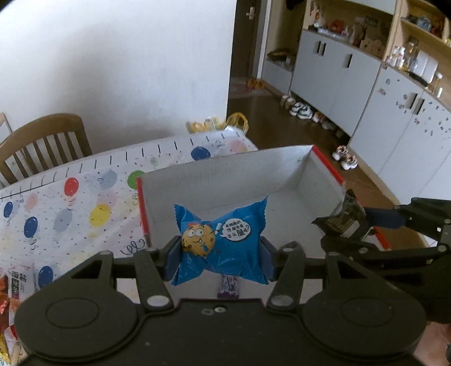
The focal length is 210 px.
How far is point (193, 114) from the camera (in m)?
1.16
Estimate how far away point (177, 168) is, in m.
0.27
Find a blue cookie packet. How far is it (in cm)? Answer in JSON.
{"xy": [224, 245], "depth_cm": 13.7}
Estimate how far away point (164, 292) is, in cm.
6.4
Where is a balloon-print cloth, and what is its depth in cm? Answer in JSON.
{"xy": [53, 225], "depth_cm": 29.9}
